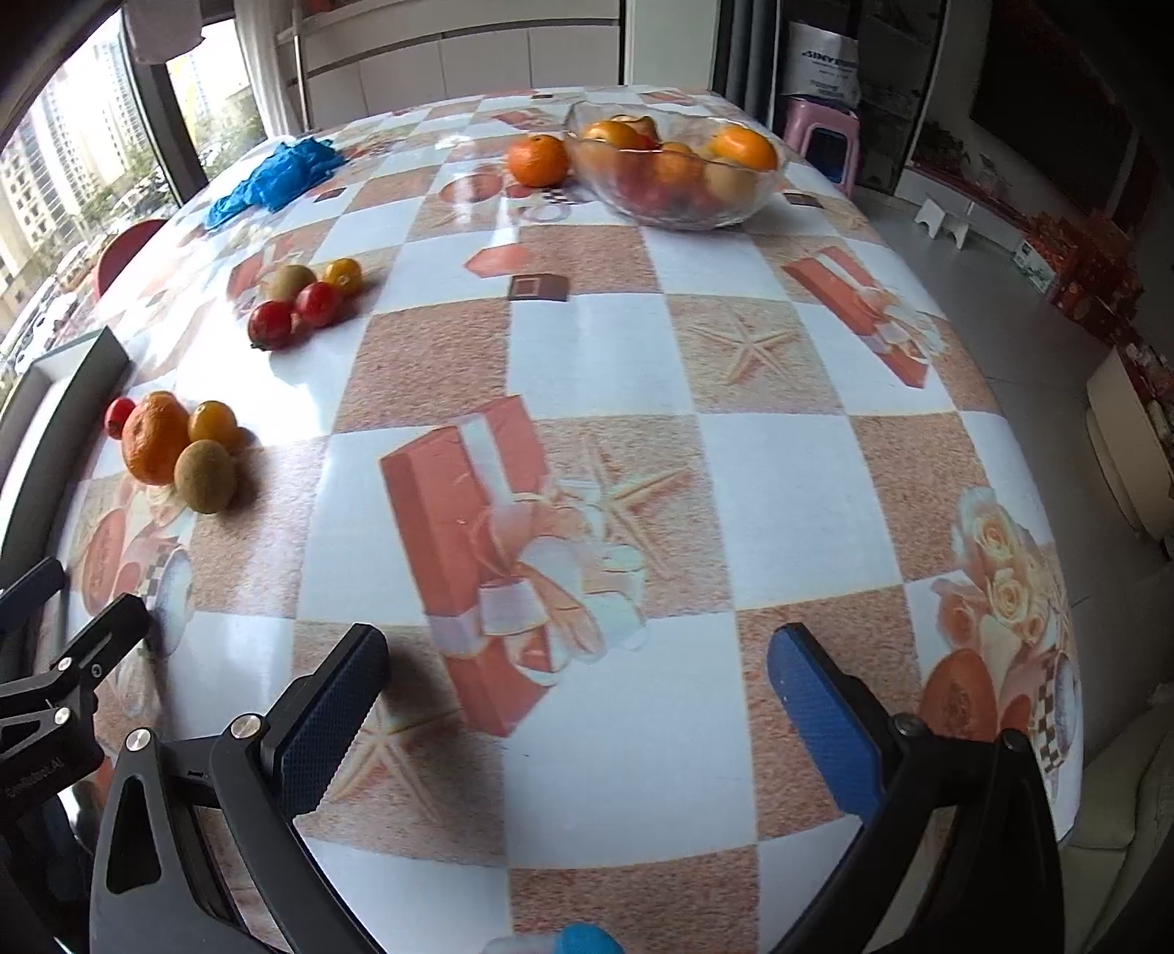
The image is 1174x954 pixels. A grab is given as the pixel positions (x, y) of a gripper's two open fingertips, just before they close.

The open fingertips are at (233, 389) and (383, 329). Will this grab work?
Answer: No

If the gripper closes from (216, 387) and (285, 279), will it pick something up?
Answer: No

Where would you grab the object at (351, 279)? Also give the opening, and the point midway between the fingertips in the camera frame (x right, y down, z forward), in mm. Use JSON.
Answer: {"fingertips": [[244, 342], [381, 283]], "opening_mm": 77, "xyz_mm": [-126, -89, 171]}

